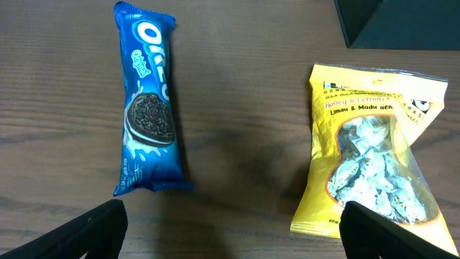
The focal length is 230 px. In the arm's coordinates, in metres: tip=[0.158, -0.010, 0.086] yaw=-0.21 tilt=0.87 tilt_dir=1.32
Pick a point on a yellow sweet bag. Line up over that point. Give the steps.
Yellow sweet bag: at (377, 105)
Spot straight below the gripper: (224, 221)
Gap right in the picture ≈ 0.115 m
Gap up in the picture ≈ 0.083 m
Picture right, in the arm's axes = (cos(yaw), sin(yaw)) = (cos(-0.21), sin(-0.21)) = (0.978, -0.208)
Picture up, in the arm's axes = (-sin(yaw), cos(yaw)) = (0.208, 0.978)
Move = gap right * picture right + gap up * picture up = 0.115 * (0.978, -0.208) + 0.083 * (0.208, 0.978) = (0.130, 0.057) m
New position = tip + move = (0.158, -0.010) + (0.130, 0.057) = (0.288, 0.047) m
Length of the move = sqrt(0.130^2 + 0.057^2) = 0.142 m
Already lined up (within 0.02 m)? 0.142 >= 0.02, so no
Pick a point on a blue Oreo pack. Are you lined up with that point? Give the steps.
Blue Oreo pack: at (151, 159)
Spot straight below the gripper: (224, 221)
Gap right in the picture ≈ -0.053 m
Gap up in the picture ≈ 0.038 m
Picture right, in the arm's axes = (cos(yaw), sin(yaw)) = (cos(-0.21), sin(-0.21)) = (0.978, -0.208)
Picture up, in the arm's axes = (-sin(yaw), cos(yaw)) = (0.208, 0.978)
Move = gap right * picture right + gap up * picture up = -0.053 * (0.978, -0.208) + 0.038 * (0.208, 0.978) = (-0.044, 0.048) m
New position = tip + move = (0.158, -0.010) + (-0.044, 0.048) = (0.114, 0.038) m
Length of the move = sqrt((-0.044)^2 + 0.048^2) = 0.065 m
Lined up (within 0.02 m)? 0.065 >= 0.02, so no
